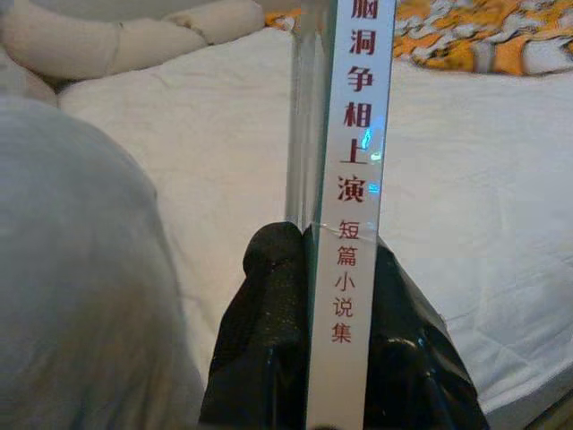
| the surface at x=366, y=212–the surface at x=450, y=229 distance | 16.0 in |
| closer to viewer the surface at x=366, y=212 vs the surface at x=21, y=323 | The surface at x=366, y=212 |
| camera range gap the surface at x=500, y=173 over the surface at x=450, y=229 | 2.9 in |
| depth to the surface at x=199, y=319 | 14.2 in |
| the surface at x=438, y=100 depth estimate | 27.3 in |
